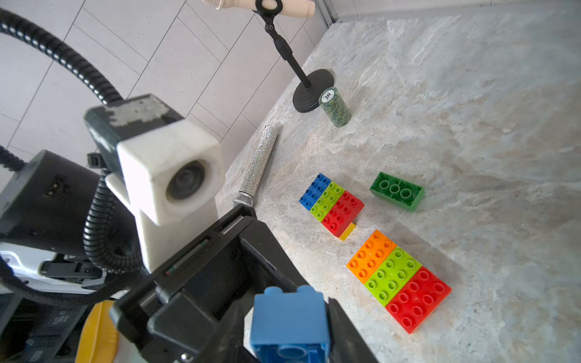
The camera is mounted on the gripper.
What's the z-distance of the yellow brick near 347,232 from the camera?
~33.6 cm
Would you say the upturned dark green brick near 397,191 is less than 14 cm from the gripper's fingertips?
nope
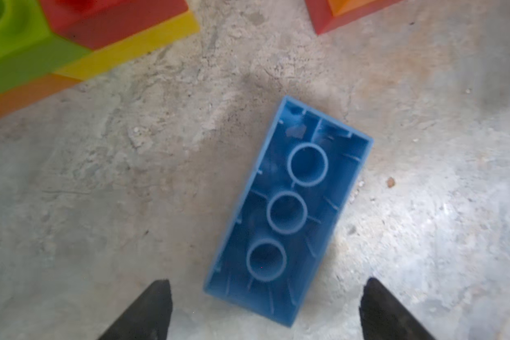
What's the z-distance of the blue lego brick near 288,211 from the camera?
~9.3 cm
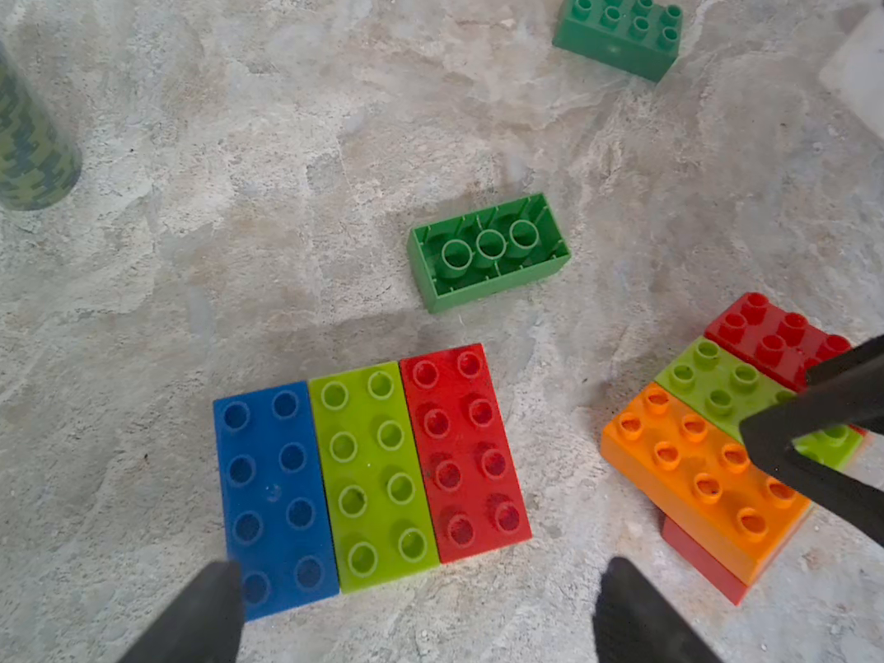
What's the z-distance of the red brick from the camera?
~20.4 cm
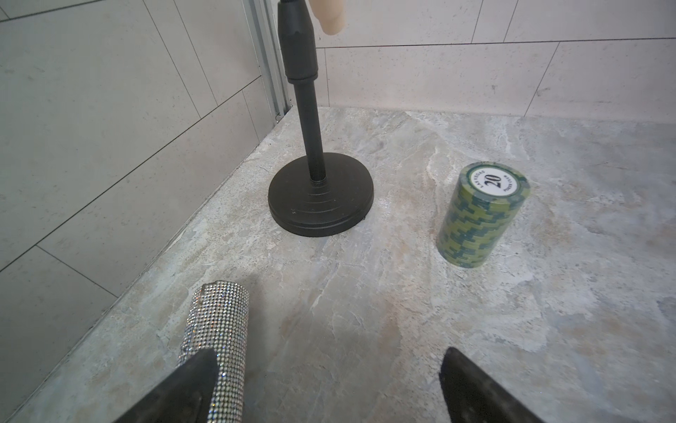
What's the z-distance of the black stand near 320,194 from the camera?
~23.8 cm
